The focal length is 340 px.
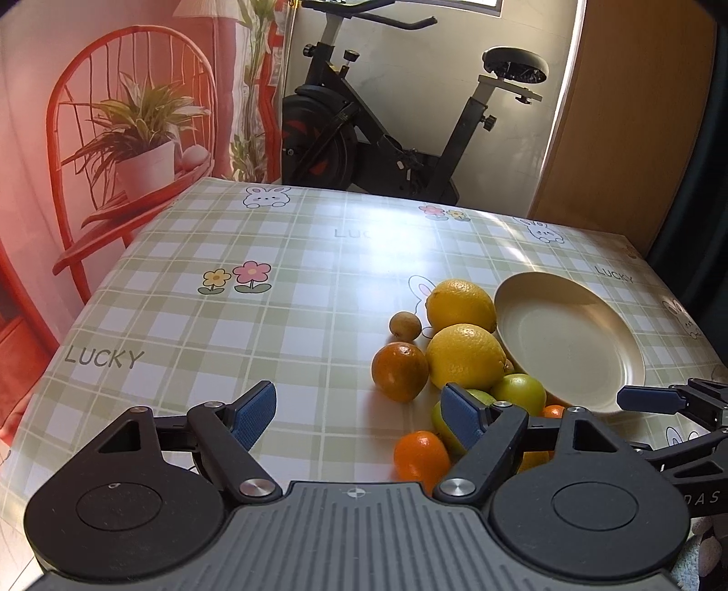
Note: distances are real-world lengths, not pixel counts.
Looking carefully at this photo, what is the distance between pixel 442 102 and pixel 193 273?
4.108 feet

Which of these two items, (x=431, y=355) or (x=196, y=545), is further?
(x=431, y=355)

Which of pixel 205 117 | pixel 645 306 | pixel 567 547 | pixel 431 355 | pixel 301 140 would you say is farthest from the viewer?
pixel 301 140

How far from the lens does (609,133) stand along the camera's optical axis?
0.476 meters

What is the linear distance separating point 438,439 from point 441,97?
1.354 meters

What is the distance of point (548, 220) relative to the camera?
2.192 feet

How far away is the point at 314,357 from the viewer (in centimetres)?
27.7

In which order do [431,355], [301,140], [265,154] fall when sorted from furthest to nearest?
[301,140]
[265,154]
[431,355]

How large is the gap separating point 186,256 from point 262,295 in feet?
0.396

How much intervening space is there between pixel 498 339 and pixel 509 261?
7.25 inches

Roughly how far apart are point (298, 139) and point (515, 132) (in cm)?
88.9

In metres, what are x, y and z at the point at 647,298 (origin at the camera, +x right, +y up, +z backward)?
(0.466, 0.015, -0.398)

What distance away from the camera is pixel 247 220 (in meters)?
0.426

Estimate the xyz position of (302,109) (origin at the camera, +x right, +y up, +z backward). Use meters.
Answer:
(-0.200, 0.728, -1.090)

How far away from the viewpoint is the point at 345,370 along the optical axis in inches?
10.65

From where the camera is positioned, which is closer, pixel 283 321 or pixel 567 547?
pixel 567 547

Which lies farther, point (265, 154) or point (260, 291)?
point (265, 154)

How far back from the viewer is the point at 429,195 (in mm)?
1098

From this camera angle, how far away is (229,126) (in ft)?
2.366

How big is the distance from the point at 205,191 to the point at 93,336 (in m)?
0.317

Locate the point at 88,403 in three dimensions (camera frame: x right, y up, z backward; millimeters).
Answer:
(-221, -79, -208)

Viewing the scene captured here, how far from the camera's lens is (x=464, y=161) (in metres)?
1.283

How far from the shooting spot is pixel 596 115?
0.472 meters
